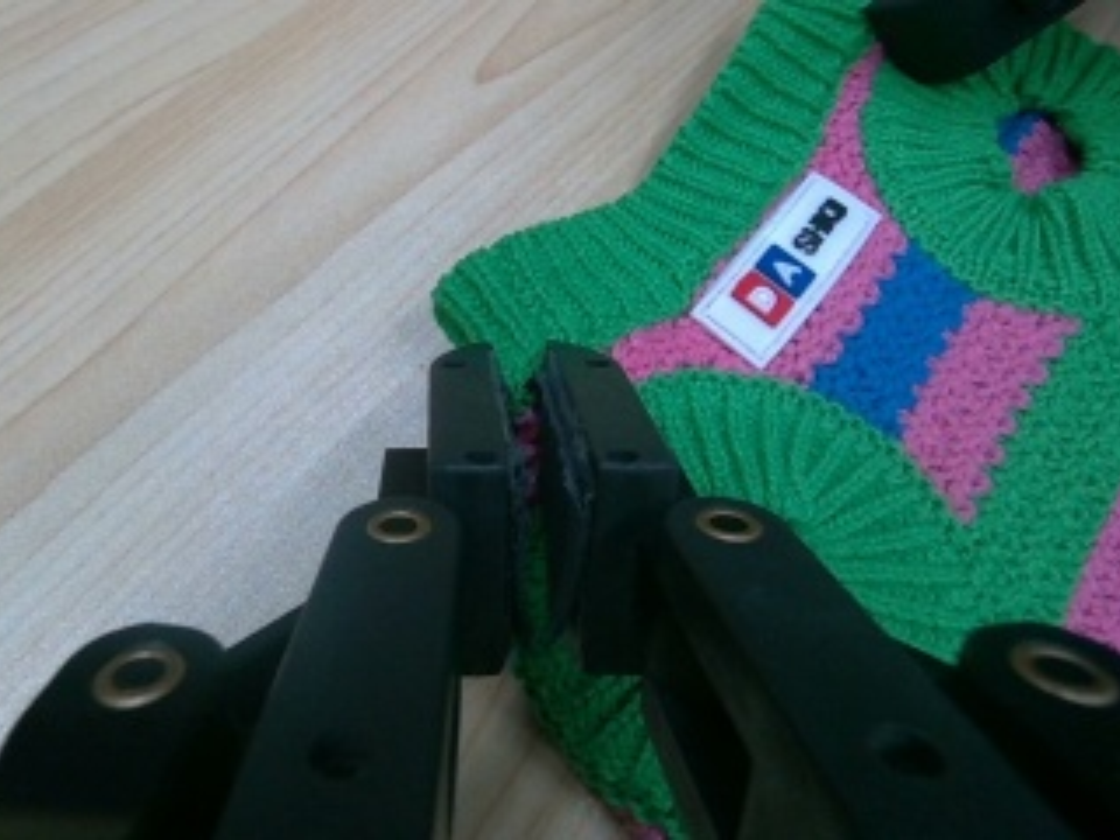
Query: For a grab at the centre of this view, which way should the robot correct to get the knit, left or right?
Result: right
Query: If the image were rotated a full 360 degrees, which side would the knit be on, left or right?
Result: right
